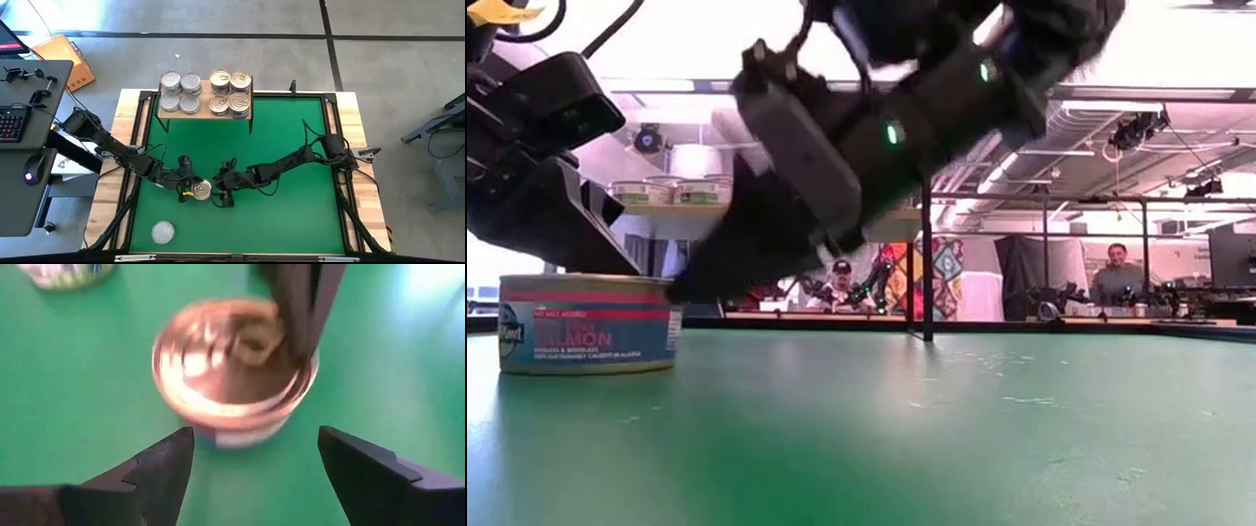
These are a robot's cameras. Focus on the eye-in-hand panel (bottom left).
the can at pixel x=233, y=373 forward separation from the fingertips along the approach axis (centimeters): 2
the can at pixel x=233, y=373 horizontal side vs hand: left
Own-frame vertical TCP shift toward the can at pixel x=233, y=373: up
